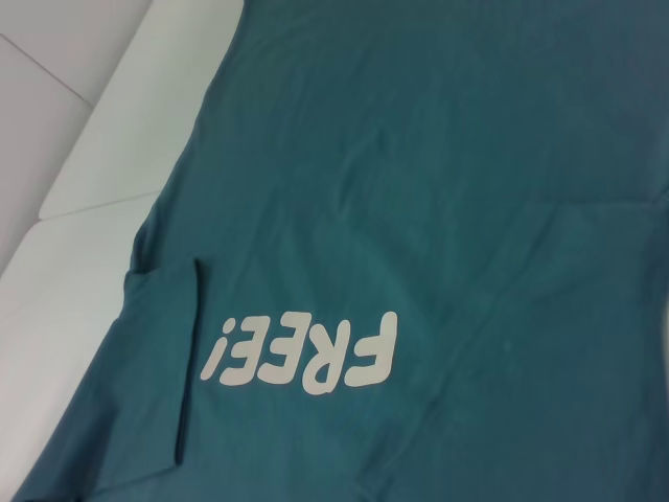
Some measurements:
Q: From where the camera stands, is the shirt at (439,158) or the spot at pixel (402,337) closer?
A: The spot at pixel (402,337).
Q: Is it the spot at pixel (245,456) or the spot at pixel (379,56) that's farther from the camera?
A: The spot at pixel (379,56).
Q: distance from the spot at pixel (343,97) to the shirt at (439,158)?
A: 6.0 inches.
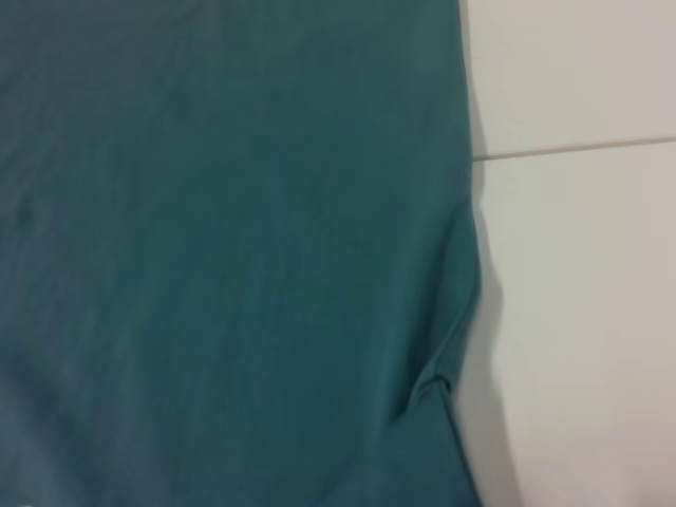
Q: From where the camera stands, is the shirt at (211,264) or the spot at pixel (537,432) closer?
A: The spot at pixel (537,432).
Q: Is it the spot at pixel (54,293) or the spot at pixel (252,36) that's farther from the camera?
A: The spot at pixel (252,36).
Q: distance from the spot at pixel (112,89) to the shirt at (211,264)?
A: 6.1 inches.
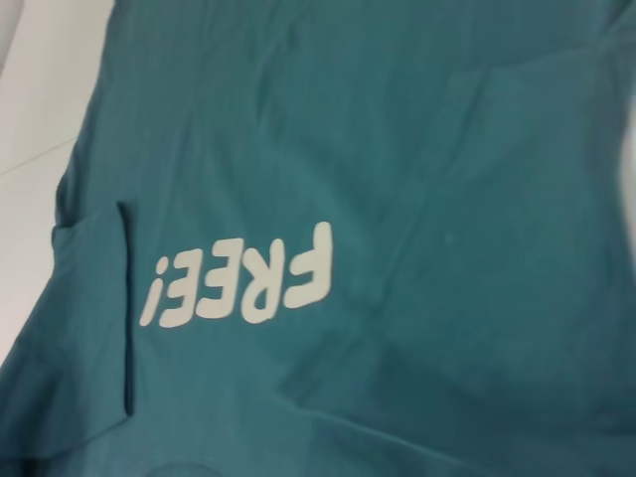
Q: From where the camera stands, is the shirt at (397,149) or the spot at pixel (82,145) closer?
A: The shirt at (397,149).
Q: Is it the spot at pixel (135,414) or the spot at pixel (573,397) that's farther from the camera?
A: The spot at pixel (135,414).
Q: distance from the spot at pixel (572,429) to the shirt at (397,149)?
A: 6.5 inches.
